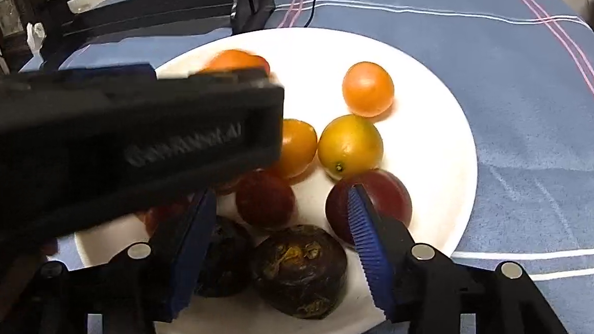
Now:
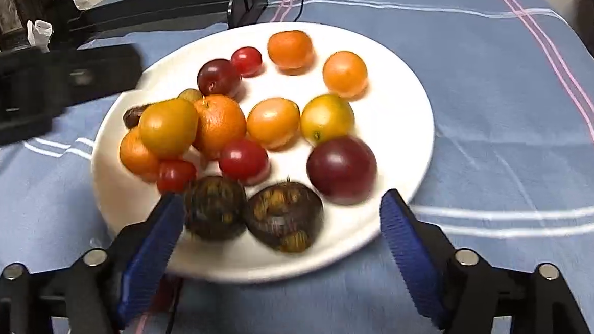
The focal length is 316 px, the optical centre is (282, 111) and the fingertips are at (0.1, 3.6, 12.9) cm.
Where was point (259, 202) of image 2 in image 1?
[269, 254]
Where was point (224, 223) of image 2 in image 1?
[226, 282]
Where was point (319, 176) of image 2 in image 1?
[343, 220]
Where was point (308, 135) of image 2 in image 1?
[329, 166]
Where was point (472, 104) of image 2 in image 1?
[506, 124]
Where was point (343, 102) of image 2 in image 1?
[369, 125]
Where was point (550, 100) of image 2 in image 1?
[585, 117]
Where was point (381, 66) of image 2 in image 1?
[406, 79]
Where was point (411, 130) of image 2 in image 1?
[447, 156]
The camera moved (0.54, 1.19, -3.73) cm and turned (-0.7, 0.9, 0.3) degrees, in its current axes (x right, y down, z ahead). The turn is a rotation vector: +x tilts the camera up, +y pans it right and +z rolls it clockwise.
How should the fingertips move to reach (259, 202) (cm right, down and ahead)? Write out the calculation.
Same point in image 1: (269, 254)
Lens distortion: too large to triangulate
Estimated depth: about 16.5 cm
Right of the camera: about -1.3 cm
Down from the camera: about 4.9 cm
From the fingertips = (right, down, depth) - fingertips = (-1.3, 4.9, 16.5) - (0.1, 3.6, 12.9) = (-1.4, 1.3, 3.6) cm
Would the fingertips close on that exact spot? no
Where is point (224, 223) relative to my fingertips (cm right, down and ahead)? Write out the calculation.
Same point in image 1: (226, 282)
Lens distortion: too large to triangulate
Estimated depth: about 16.7 cm
Right of the camera: about -3.2 cm
Down from the camera: about 6.3 cm
From the fingertips = (right, down, depth) - fingertips = (-3.2, 6.3, 16.7) - (0.1, 3.6, 12.9) = (-3.3, 2.7, 3.8) cm
Would the fingertips close on that exact spot? no
